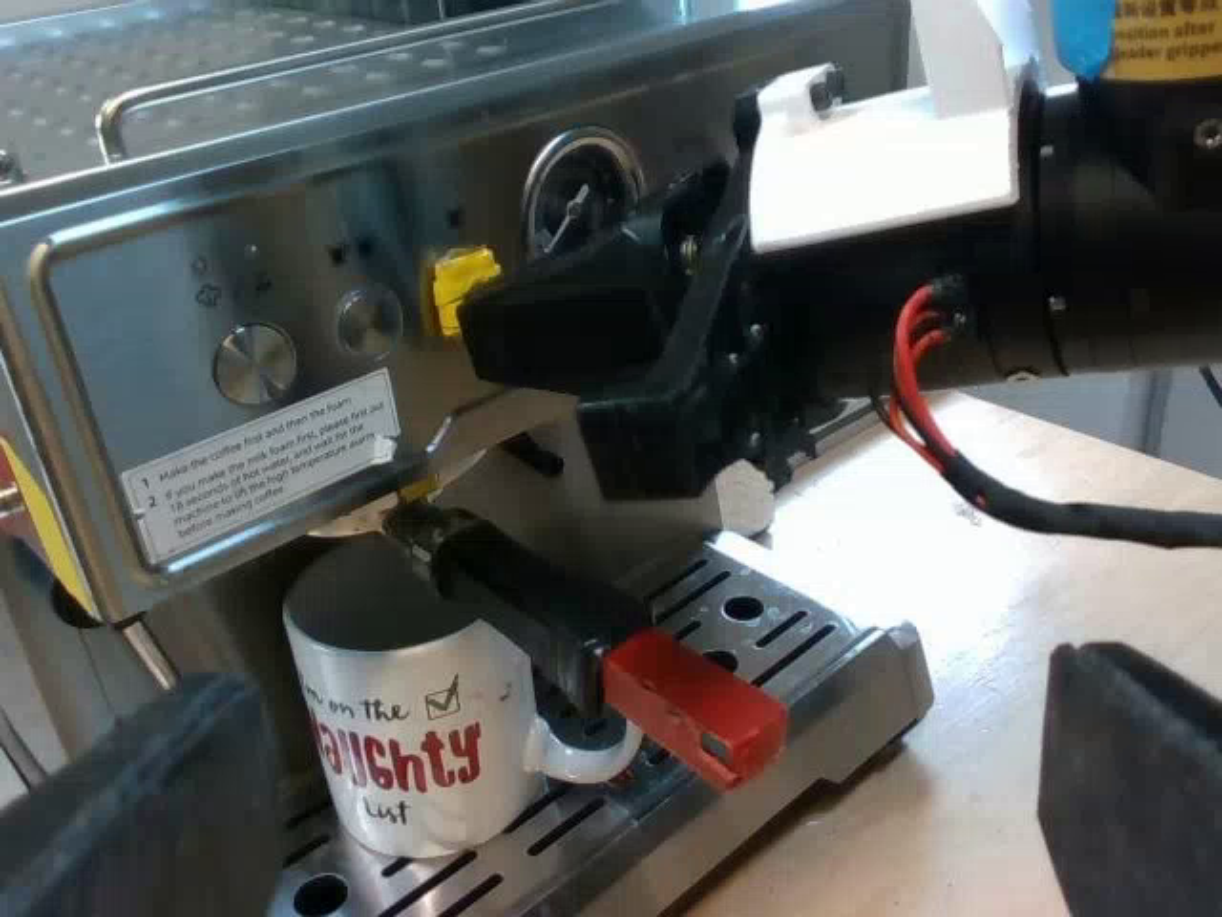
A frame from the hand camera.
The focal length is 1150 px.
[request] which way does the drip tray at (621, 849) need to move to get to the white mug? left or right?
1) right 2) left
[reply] 2
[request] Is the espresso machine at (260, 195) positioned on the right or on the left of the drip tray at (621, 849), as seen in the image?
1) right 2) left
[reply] 2
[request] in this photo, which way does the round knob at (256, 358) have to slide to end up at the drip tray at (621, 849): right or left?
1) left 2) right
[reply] 2
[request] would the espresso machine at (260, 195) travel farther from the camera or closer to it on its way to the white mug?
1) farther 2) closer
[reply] 1
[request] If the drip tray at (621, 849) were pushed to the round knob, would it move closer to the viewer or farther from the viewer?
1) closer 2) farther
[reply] 1
